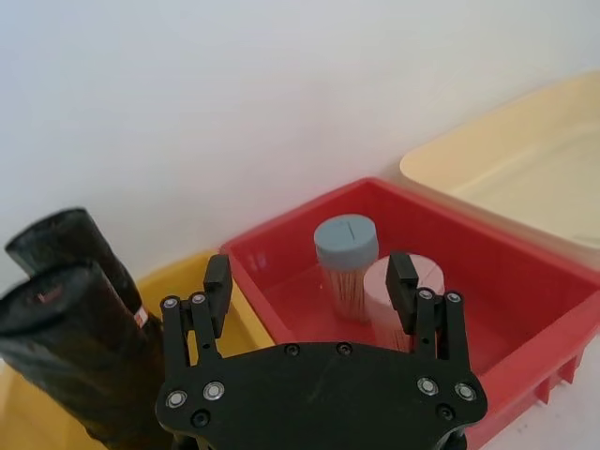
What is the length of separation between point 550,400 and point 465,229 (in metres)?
0.123

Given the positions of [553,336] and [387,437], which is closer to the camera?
[387,437]

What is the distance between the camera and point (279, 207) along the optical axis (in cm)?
36.9

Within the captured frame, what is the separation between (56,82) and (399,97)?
30.8 centimetres

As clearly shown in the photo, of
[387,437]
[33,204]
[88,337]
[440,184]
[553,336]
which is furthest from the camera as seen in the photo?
[440,184]

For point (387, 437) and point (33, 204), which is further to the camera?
point (33, 204)

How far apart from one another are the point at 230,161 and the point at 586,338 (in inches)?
10.93

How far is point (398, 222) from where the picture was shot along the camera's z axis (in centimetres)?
36.1

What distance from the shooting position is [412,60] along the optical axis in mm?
380

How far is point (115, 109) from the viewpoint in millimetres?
279

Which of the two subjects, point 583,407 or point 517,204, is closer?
point 583,407

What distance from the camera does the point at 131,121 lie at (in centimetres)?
28.5

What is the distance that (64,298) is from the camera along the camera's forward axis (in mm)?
155

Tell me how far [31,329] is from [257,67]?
251mm

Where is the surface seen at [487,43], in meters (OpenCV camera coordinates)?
(0.212, -0.200, 0.417)

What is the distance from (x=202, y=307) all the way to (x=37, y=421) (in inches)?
8.44

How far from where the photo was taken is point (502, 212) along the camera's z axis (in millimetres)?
401

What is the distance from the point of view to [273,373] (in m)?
0.101

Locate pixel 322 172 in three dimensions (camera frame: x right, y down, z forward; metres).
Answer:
(0.022, -0.047, 0.378)

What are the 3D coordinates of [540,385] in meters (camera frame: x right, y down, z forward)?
(0.141, 0.098, 0.216)

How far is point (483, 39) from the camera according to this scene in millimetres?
413

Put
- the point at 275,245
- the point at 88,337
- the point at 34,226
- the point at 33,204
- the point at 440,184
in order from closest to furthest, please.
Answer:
the point at 88,337
the point at 34,226
the point at 33,204
the point at 275,245
the point at 440,184

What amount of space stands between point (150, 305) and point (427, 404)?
289 millimetres
